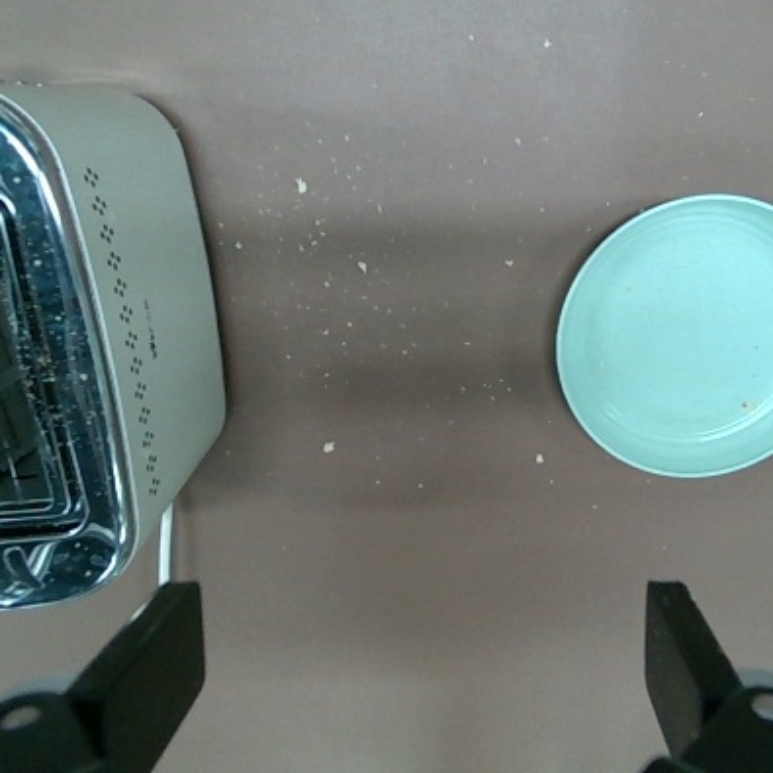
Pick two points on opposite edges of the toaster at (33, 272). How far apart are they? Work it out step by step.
True size ≈ 24.7 cm
Endpoints: (33, 85), (33, 605)
Size in pixels = 605 − 85 = 520 px
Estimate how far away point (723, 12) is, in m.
0.476
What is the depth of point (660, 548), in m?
0.575
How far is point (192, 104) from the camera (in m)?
0.479
